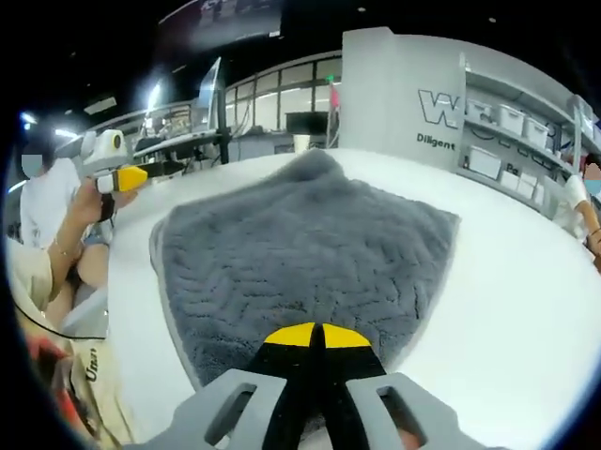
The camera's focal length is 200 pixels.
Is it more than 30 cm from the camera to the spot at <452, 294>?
Nope
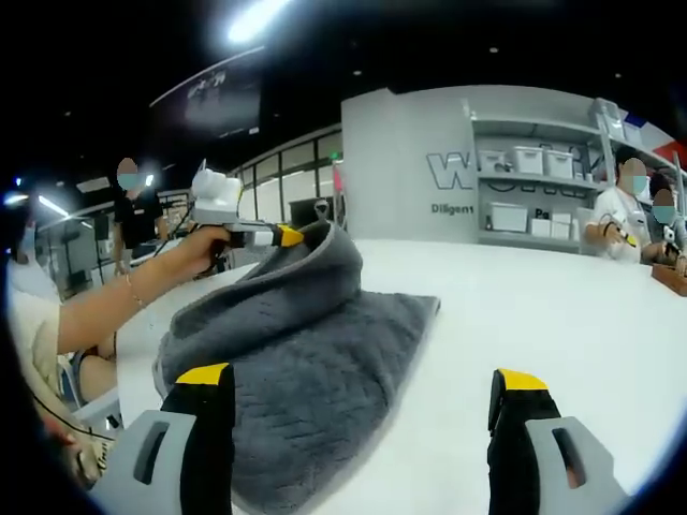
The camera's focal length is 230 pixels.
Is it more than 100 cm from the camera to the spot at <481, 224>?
Yep
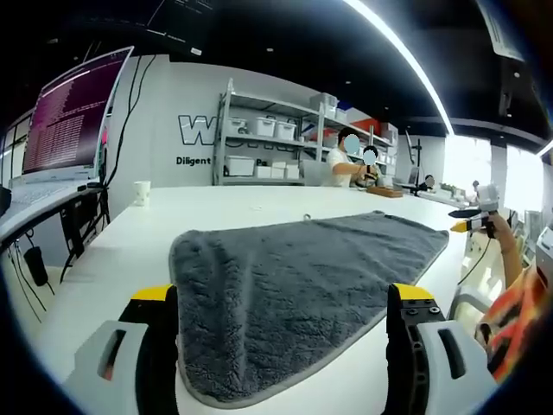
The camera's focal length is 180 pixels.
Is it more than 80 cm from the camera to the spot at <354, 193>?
Yep
